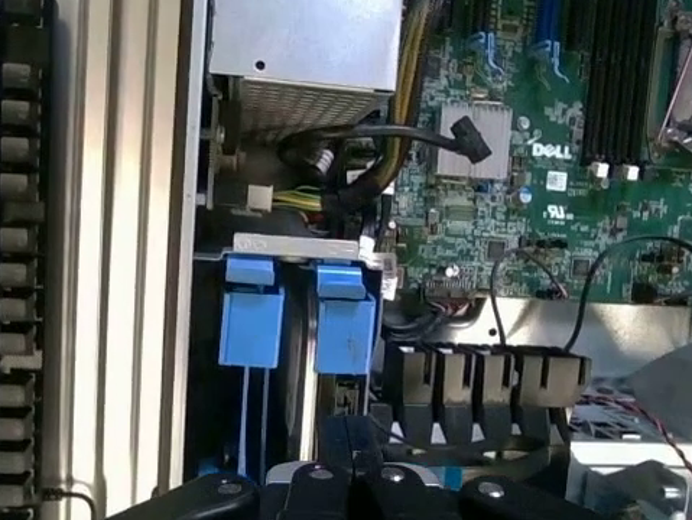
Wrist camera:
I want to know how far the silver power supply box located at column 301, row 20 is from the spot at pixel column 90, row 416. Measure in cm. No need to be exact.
Approximately 28 centimeters.

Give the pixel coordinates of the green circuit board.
column 561, row 195

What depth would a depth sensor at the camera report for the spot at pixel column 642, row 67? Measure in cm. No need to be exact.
Approximately 37 centimeters.

